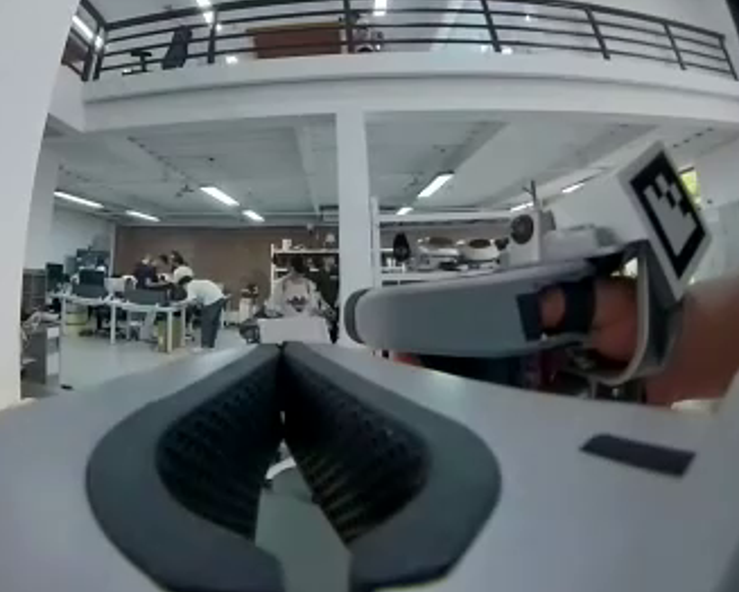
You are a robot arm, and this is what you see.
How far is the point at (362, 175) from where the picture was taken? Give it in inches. 88.1 in.
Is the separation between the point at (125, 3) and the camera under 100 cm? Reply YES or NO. NO.
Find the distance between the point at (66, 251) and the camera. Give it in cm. 349.7 cm.
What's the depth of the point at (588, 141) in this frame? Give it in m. 3.204 m.
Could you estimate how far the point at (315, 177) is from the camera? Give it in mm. 3806 mm.
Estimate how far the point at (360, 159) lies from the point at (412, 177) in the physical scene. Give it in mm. 2183 mm.
